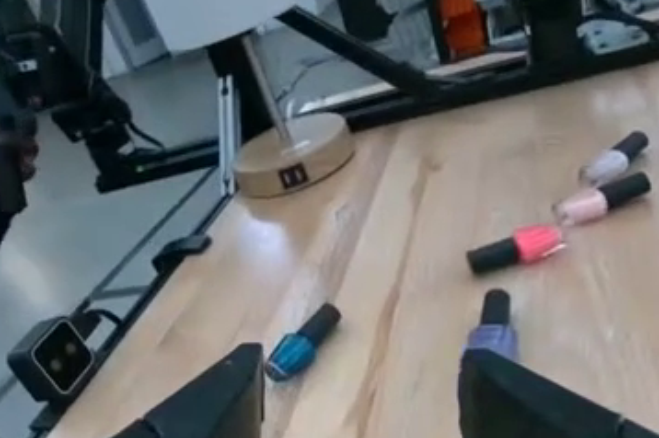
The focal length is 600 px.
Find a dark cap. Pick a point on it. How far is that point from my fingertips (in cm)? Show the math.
Where the fingertips would meet: at (357, 368), depth ≈ 10.9 cm
Dark cap: at (630, 188), depth ≈ 39.5 cm
Forward = object depth - fingertip depth = 39.5 - 10.9 = 28.6 cm
Right of the fingertips ≈ 21.1 cm
Down from the fingertips ≈ -7.1 cm
Straight-line distance = √(forward² + right² + down²) = √(28.6² + 21.1² + (-7.1)²) = 36.2 cm
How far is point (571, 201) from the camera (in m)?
0.404
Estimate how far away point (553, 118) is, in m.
0.562
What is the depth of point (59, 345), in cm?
43.0
